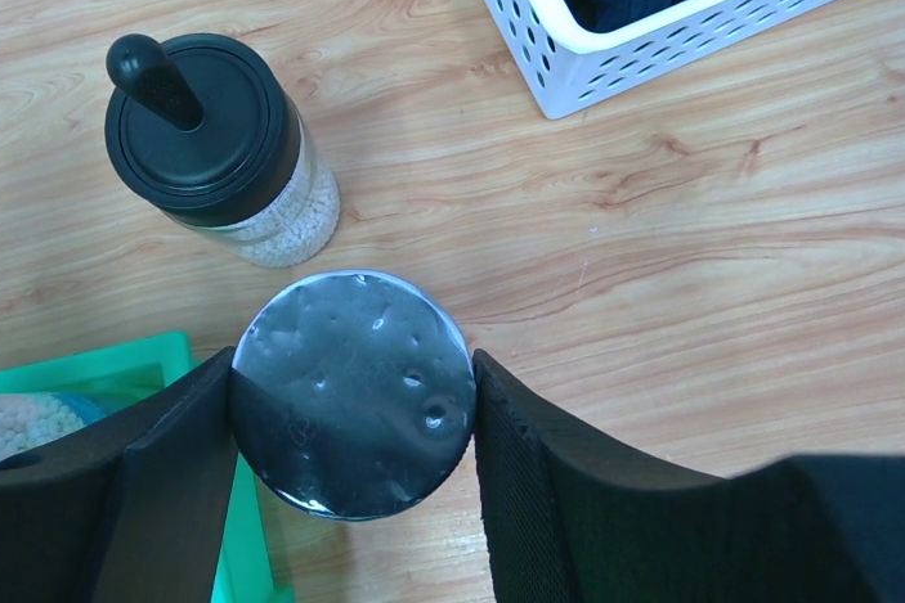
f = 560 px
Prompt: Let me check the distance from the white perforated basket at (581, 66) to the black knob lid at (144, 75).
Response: 16.0 centimetres.

